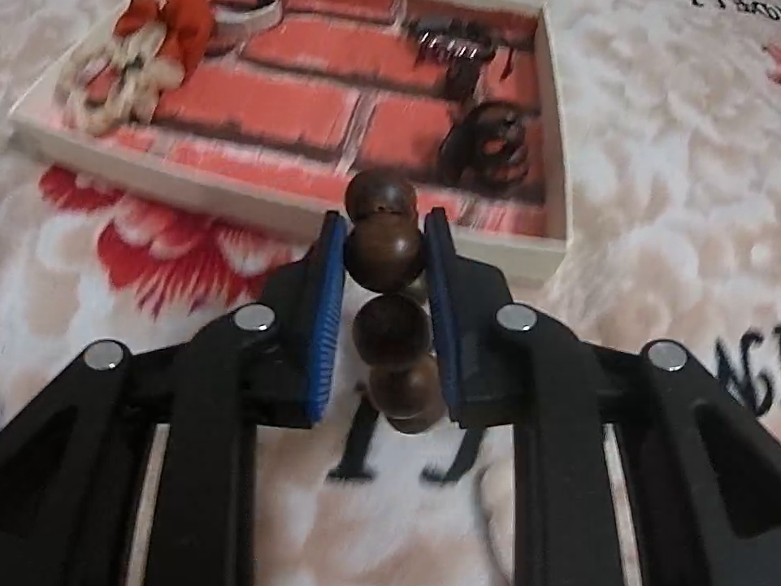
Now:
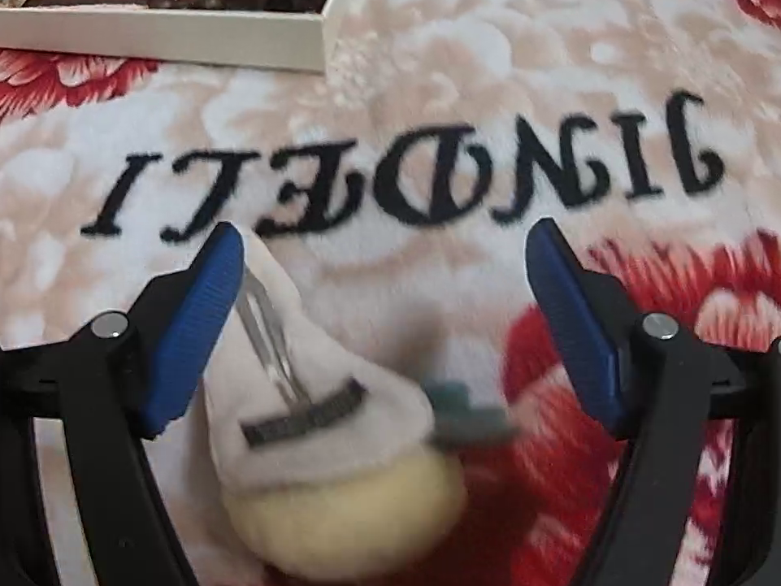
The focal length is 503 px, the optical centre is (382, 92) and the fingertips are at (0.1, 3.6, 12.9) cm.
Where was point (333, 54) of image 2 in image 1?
[557, 267]
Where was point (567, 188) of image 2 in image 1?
[749, 400]
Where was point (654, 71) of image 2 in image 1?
out of view
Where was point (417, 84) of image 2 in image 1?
[636, 306]
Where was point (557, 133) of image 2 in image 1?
[740, 349]
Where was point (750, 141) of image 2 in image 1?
out of view
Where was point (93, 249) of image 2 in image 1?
[348, 496]
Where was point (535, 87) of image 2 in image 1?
[721, 302]
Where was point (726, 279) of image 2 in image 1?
out of view
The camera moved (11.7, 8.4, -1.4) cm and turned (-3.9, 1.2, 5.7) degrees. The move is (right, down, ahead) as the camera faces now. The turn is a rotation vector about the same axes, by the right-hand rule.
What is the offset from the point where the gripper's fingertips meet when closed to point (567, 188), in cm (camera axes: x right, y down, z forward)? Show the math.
In image 1: (749, 400)
Lens distortion: too large to triangulate
Estimated depth ~ 18.8 cm
Right of the camera ~ 7.4 cm
Down from the camera ~ 3.8 cm
From the fingertips = (right, down, depth) - fingertips = (7.4, 3.8, 18.8) - (0.1, 3.6, 12.9) = (7.3, 0.2, 5.9) cm
Between the fingers? no
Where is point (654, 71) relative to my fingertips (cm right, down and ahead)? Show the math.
In image 1: out of view, so can't triangulate
Estimated depth ~ 24.2 cm
Right of the camera ~ 14.6 cm
Down from the camera ~ -1.1 cm
From the fingertips = (right, down, depth) - fingertips = (14.6, -1.1, 24.2) - (0.1, 3.6, 12.9) = (14.5, -4.7, 11.3) cm
Between the fingers? no
